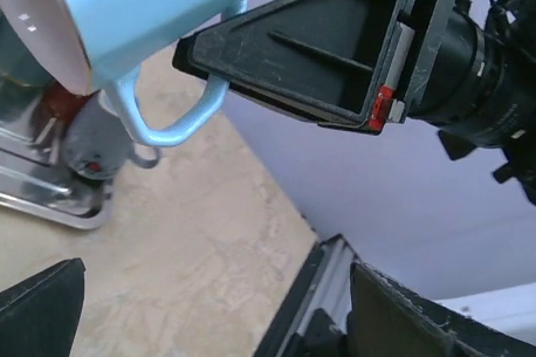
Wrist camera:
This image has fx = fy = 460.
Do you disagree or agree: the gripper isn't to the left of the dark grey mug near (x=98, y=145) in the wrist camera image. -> Agree.
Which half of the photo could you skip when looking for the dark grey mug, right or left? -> Right.
